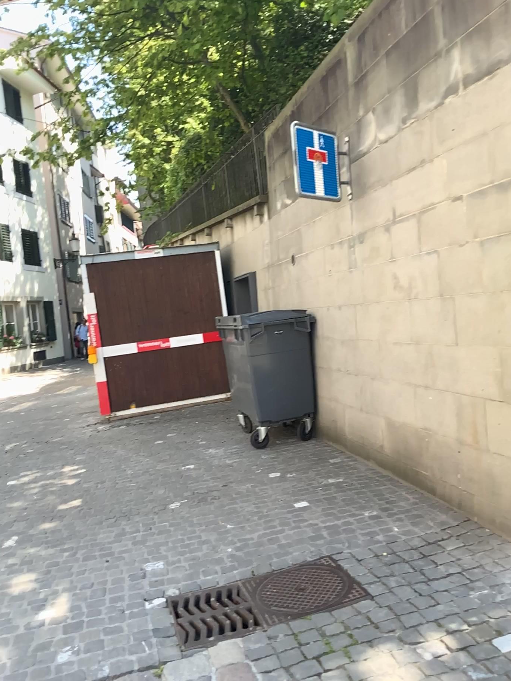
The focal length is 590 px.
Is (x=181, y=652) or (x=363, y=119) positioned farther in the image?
(x=363, y=119)

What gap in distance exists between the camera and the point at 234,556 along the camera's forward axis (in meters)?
3.42

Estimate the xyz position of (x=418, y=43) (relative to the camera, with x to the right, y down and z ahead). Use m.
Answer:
(1.03, -1.86, 3.70)

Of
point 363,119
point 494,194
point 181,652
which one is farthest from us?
point 363,119

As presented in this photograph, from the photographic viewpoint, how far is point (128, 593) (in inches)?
123

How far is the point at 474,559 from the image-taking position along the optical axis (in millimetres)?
3021

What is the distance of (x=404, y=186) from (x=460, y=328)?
43.7 inches

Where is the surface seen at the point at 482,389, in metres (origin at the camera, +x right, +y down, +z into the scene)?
(1.27, 0.28, 3.32)

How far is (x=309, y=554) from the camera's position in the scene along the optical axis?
3327 mm

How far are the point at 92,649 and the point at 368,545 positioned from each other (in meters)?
1.53

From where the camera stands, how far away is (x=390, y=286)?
4312mm

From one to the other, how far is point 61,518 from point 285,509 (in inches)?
64.4

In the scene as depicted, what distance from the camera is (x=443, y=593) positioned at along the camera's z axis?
2.74 metres

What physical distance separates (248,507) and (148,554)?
33.6 inches

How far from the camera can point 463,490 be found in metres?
3.56

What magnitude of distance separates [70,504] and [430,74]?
12.9ft

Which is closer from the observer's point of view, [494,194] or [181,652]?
[181,652]

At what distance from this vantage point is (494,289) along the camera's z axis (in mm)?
3162

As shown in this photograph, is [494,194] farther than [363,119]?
No

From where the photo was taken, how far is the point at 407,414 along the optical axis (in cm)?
421

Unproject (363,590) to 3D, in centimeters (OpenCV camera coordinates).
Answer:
(52, 120, 286)

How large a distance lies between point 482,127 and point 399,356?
66.2 inches

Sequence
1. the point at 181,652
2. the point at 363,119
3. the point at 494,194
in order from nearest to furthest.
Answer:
the point at 181,652 < the point at 494,194 < the point at 363,119
